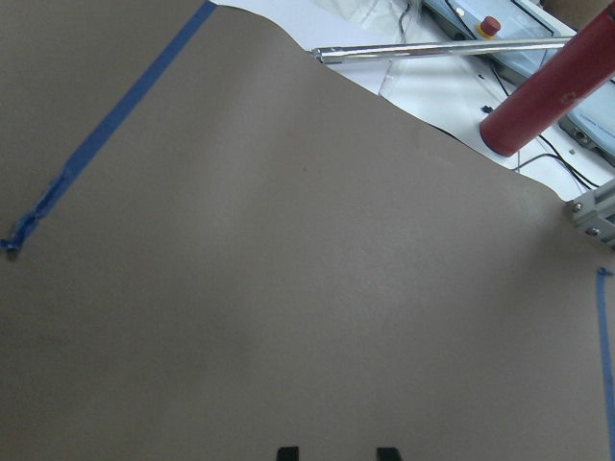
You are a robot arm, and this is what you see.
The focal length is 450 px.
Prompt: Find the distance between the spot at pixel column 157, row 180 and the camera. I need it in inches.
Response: Its depth is about 10.4 inches.

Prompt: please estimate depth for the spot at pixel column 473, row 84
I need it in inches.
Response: 26.1 inches, roughly.

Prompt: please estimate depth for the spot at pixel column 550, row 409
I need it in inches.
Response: It's about 11.9 inches away.

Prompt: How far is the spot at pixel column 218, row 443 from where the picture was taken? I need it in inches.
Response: Depth: 8.3 inches.

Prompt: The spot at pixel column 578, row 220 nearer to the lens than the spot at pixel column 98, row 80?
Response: no

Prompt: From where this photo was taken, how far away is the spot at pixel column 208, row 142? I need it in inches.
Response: 11.5 inches.

